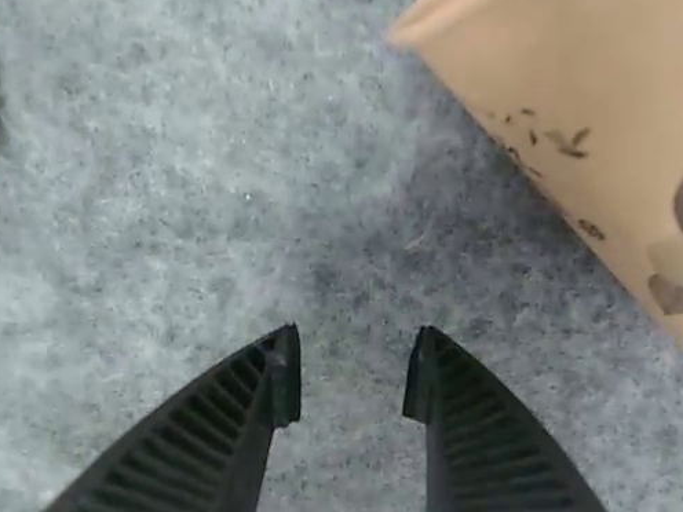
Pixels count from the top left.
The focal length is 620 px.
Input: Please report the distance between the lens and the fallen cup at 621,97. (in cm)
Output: 8.7 cm
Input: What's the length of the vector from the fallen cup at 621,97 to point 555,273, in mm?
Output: 69 mm
